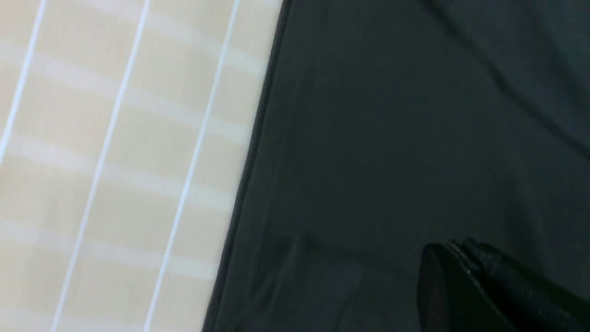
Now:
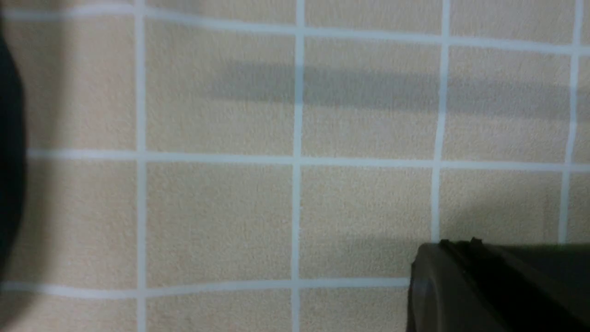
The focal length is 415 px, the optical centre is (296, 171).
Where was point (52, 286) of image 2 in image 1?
out of view
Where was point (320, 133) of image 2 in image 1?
out of view
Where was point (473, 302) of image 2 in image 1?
on the gripper
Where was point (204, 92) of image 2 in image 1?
out of view
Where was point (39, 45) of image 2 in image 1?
out of view
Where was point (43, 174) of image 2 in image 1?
out of view
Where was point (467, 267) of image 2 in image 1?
on the gripper
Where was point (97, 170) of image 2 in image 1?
out of view
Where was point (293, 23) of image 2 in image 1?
out of view
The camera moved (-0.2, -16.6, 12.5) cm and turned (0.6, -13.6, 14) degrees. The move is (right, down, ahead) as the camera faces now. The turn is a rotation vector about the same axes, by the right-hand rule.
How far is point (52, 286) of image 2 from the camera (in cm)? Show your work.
Match in image 1: out of view, so can't triangulate
Depth ≈ 12.1 cm
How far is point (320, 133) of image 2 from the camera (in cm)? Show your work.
Match in image 1: out of view, so can't triangulate
Depth ≈ 12.7 cm
